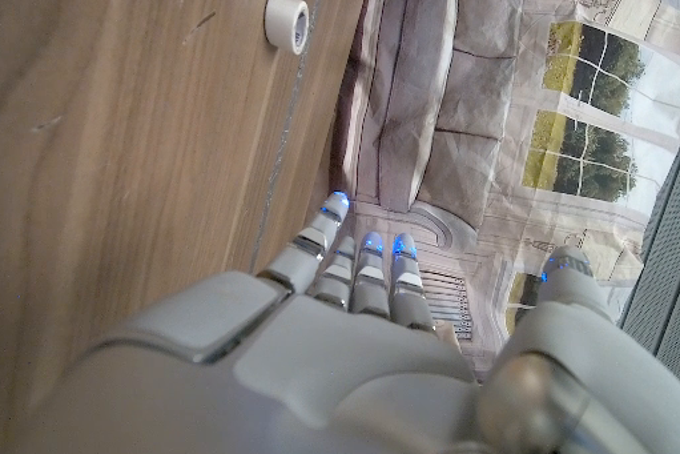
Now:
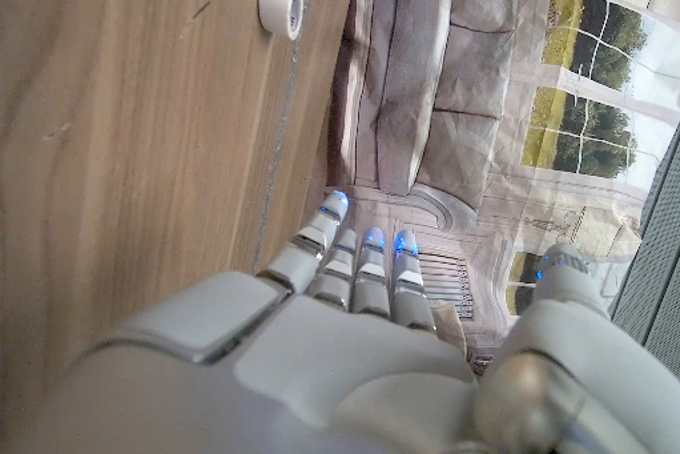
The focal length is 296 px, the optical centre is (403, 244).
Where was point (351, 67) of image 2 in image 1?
[356, 87]
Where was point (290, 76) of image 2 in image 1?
[294, 91]
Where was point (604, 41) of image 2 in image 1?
[603, 70]
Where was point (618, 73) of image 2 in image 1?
[617, 100]
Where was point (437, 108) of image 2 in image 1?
[439, 128]
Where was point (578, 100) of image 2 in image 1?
[578, 124]
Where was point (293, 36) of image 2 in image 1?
[298, 51]
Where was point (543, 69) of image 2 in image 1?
[543, 94]
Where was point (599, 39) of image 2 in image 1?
[598, 67]
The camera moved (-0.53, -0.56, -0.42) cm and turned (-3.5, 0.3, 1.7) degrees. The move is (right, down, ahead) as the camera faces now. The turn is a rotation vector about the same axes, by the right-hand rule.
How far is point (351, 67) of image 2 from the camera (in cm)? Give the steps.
In image 1: (356, 87)
Lens distortion: small, but non-square pixels can throw off triangulation
Estimated depth ~ 62.7 cm
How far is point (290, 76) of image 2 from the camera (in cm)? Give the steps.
In image 1: (294, 91)
Lens distortion: small, but non-square pixels can throw off triangulation
Estimated depth ~ 36.9 cm
